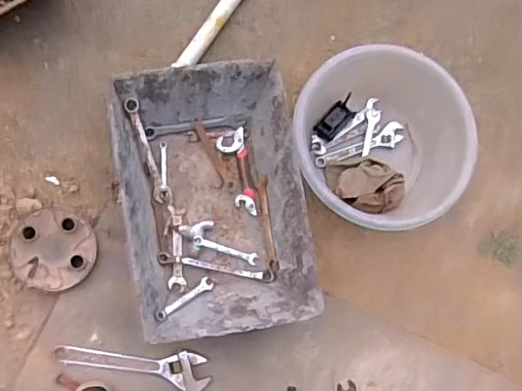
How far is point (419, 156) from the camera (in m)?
0.988
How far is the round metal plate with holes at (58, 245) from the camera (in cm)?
100.4
